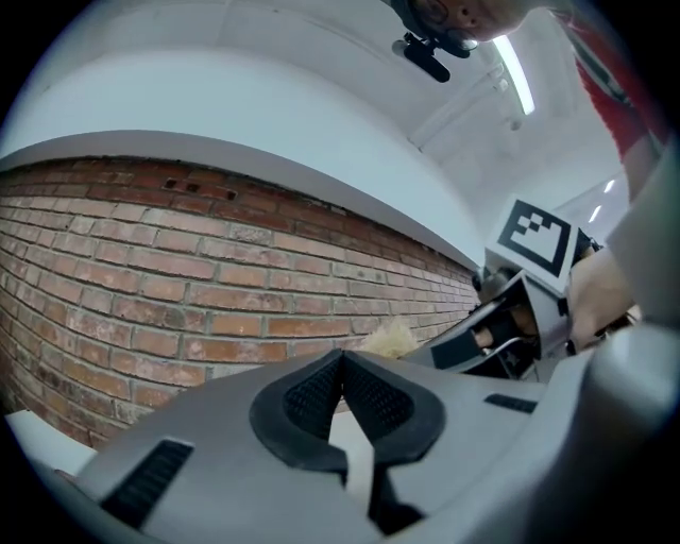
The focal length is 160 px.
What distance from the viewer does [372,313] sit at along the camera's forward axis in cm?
53.7

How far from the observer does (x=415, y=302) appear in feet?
2.304

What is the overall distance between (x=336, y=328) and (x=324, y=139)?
668mm

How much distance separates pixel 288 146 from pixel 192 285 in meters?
0.451

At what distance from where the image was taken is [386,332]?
0.148 meters

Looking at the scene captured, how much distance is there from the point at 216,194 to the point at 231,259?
21.5cm

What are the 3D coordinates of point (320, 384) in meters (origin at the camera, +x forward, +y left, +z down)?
(0.078, 0.011, 0.062)

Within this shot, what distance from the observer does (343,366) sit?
0.333 feet

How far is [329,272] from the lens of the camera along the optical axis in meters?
0.498

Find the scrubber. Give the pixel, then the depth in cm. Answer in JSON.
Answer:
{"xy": [388, 341], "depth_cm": 14.2}

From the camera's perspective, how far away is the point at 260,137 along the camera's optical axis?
1.131ft

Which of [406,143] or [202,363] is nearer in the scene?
[202,363]

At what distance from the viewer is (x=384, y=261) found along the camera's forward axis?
663mm

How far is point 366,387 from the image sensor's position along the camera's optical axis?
0.257 feet

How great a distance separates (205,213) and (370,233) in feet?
1.938

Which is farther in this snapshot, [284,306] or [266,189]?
[266,189]

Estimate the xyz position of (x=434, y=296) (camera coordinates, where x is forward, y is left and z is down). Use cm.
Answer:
(81.5, -52.1, 13.9)

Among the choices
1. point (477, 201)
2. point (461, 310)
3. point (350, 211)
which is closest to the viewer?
point (350, 211)
